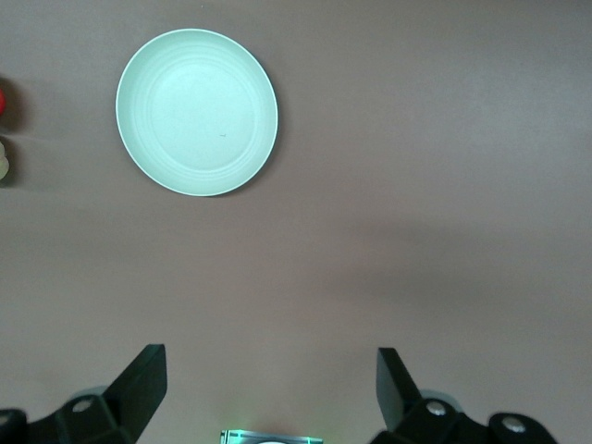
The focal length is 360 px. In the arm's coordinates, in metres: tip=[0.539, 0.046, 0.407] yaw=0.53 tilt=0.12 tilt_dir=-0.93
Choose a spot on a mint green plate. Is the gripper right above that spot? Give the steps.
Mint green plate: pixel (196, 105)
Where the gripper would land: (285, 201)
Offset right in the picture ≈ -0.126 m
Offset up in the picture ≈ 0.143 m
Picture right, in the arm's axes = (cos(yaw), sin(yaw)) = (cos(0.53), sin(0.53)) = (0.863, 0.506)
Picture up, in the arm's axes = (-sin(yaw), cos(yaw)) = (-0.506, 0.863)
Move = offset right · picture right + offset up · picture up = -0.126 · (0.863, 0.506) + 0.143 · (-0.506, 0.863) = (-0.181, 0.060) m
New position = tip + move = (0.539, 0.046) + (-0.181, 0.060) = (0.358, 0.106) m
Distance to move = √((-0.181)² + 0.060²) = 0.191 m
Lined up (within 0.02 m)? 0.191 ≥ 0.02, so no
